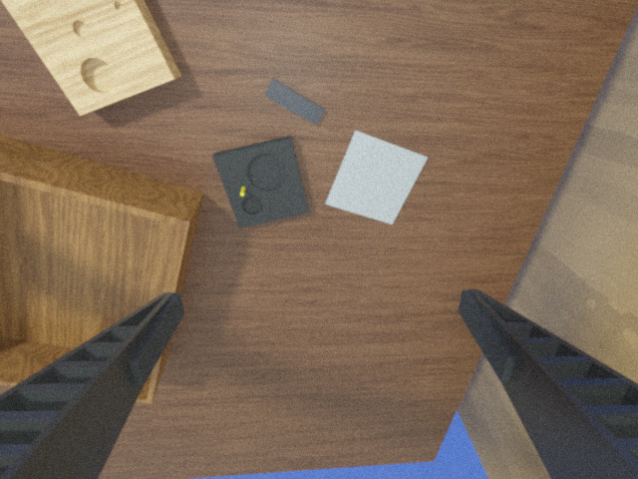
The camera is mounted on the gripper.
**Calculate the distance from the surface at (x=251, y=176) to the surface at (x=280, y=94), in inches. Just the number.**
4.1

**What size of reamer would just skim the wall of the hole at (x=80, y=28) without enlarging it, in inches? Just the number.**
0.5

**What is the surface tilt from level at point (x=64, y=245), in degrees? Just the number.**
0

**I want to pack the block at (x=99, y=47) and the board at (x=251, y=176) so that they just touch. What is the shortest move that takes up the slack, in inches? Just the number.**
3.5

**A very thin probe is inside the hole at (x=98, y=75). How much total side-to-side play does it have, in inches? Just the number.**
1.3

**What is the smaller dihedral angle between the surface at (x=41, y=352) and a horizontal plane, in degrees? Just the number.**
90

